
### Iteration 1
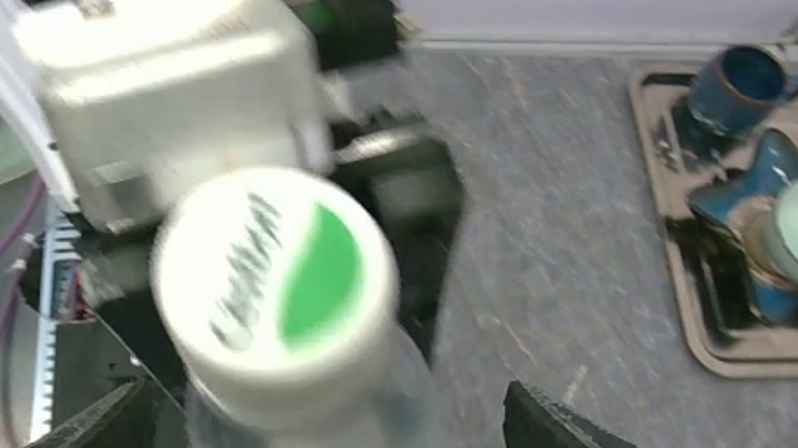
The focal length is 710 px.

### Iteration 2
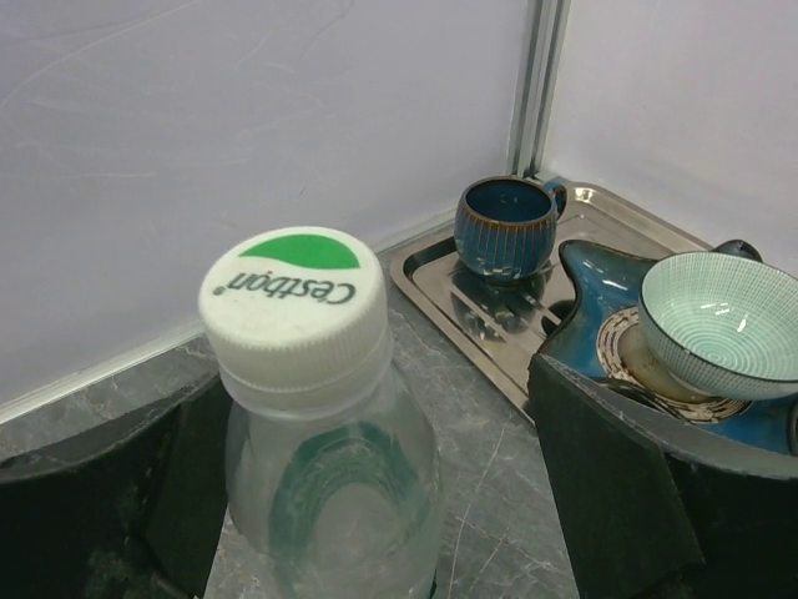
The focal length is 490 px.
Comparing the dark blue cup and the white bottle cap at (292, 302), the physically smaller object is the white bottle cap.
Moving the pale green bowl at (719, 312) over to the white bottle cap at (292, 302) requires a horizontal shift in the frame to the left.
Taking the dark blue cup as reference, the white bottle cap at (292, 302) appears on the left side in the photo.
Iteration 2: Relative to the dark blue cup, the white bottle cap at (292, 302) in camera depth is closer.
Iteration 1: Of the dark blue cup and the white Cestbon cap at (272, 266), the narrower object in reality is the white Cestbon cap.
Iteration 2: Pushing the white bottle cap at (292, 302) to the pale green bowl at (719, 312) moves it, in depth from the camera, farther
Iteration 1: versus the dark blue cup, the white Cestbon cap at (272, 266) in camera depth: closer
